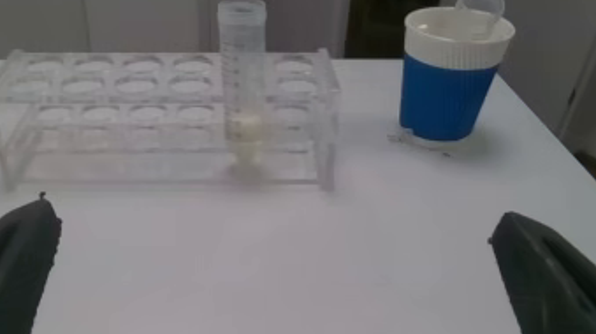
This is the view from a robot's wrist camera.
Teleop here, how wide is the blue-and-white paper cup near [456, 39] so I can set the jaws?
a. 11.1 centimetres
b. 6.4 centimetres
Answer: b
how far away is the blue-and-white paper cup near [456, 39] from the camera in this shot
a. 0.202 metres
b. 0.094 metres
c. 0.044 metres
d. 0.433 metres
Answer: d
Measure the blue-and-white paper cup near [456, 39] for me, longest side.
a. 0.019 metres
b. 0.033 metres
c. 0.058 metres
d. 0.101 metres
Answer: d
